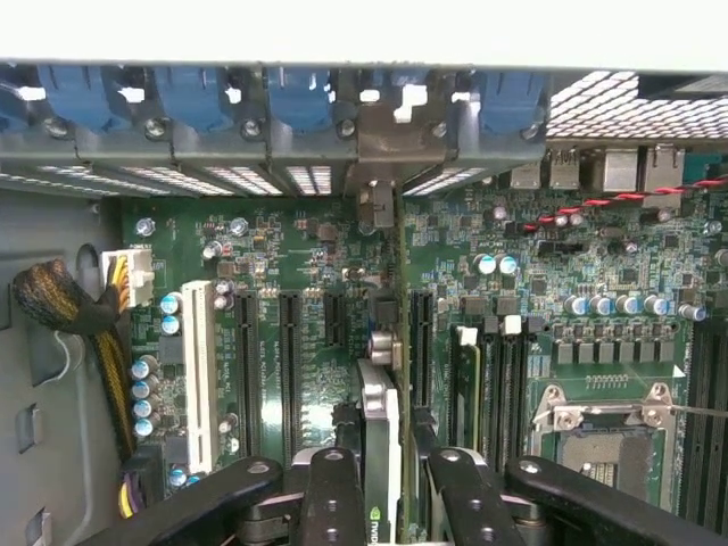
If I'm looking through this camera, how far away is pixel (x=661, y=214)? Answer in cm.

20.5 cm

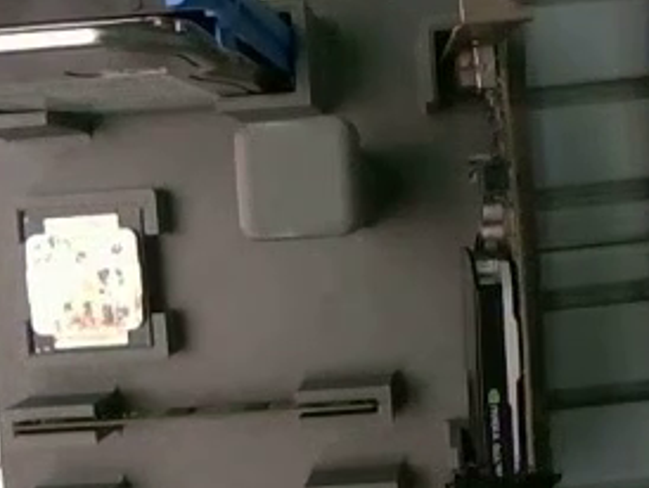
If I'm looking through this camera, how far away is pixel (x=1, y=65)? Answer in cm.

24.6 cm

